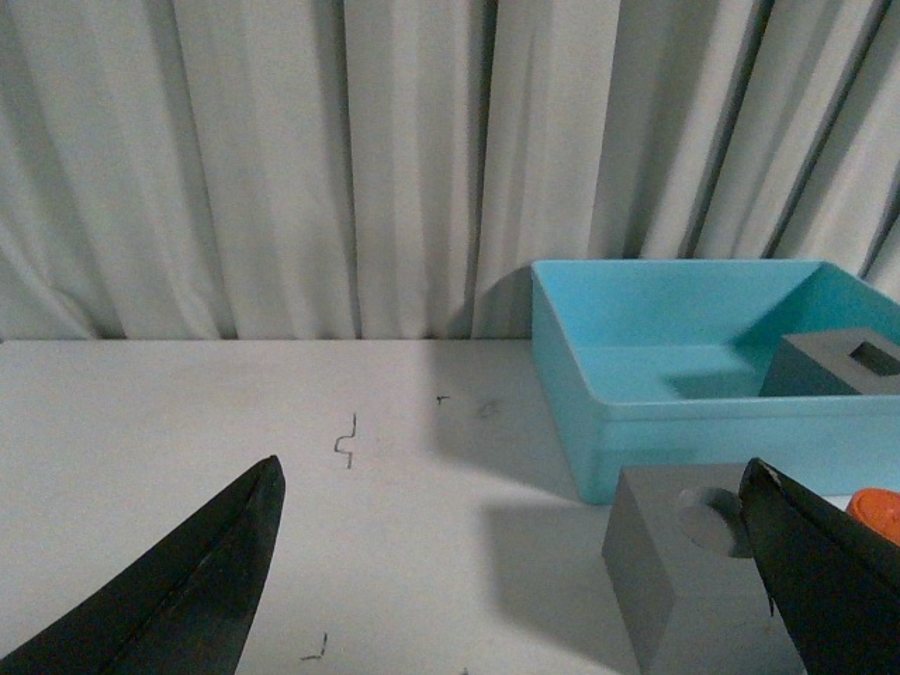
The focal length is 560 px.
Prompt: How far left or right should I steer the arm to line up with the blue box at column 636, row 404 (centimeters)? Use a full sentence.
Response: I need to move sideways to line up with the blue box at column 636, row 404, and the move is 11.0 cm to the right.

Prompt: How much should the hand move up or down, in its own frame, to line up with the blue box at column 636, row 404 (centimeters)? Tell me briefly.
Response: Shift 14.0 cm down.

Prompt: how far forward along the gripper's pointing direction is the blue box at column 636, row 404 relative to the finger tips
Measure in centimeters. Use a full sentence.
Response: Moving straight along its axis, the tool tip reaches the level of the blue box at column 636, row 404 after 21.1 cm.

